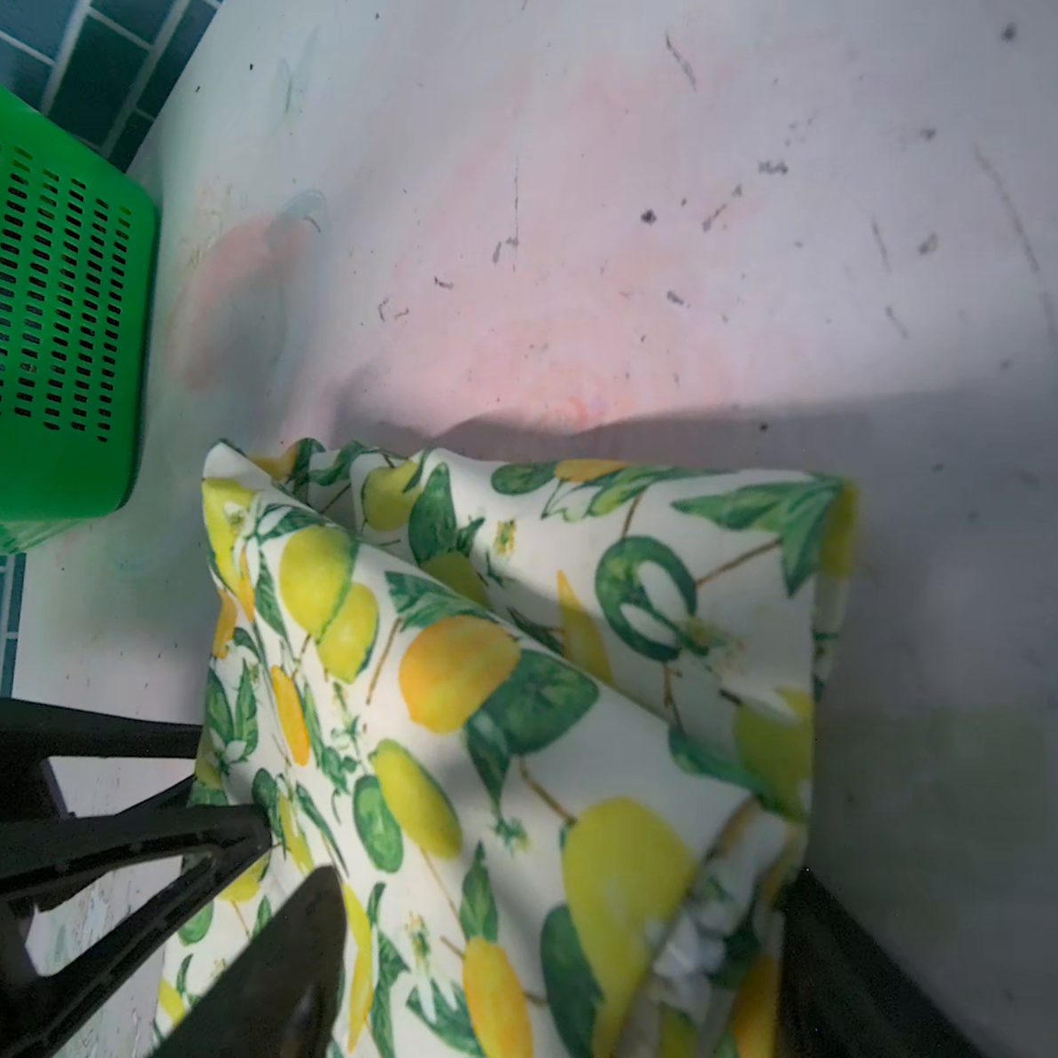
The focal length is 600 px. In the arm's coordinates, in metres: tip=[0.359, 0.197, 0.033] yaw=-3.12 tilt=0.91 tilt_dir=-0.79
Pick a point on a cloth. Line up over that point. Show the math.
Cloth: pixel (524, 657)
Going straight down, the gripper lands at: (541, 883)
Offset right in the picture ≈ 0.004 m
Offset up in the picture ≈ 0.033 m
Picture right, in the arm's axes = (cos(yaw), sin(yaw)) = (cos(-3.12), sin(-3.12)) = (-1.000, -0.022)
Picture up, in the arm's axes = (-sin(yaw), cos(yaw)) = (0.022, -1.000)
Move = offset right × picture right + offset up × picture up = 0.004 × (-1.000, -0.022) + 0.033 × (0.022, -1.000) = (-0.003, -0.033) m
Goal = tip + move = (0.359, 0.197) + (-0.003, -0.033) = (0.356, 0.164) m
Distance to move = √((-0.003)² + (-0.033)²) = 0.033 m
Already lined up (within 0.02 m)? 0.033 ≥ 0.02, so no
